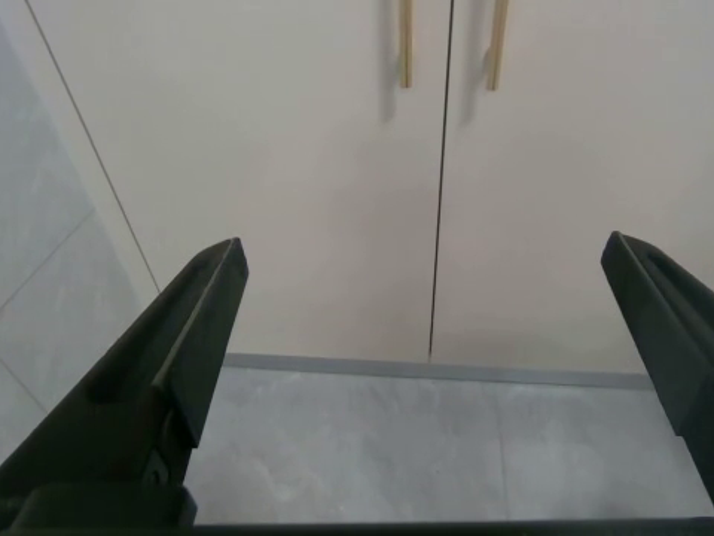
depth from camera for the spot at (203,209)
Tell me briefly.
About 58.2 cm.
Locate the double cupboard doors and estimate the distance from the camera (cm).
(436,149), 49.1 cm
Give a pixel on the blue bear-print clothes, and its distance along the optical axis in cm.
I can't tell, because I don't see any blue bear-print clothes.
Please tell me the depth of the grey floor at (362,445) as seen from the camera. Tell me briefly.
That's 75.7 cm.
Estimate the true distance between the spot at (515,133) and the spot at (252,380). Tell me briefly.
Around 61.3 cm.
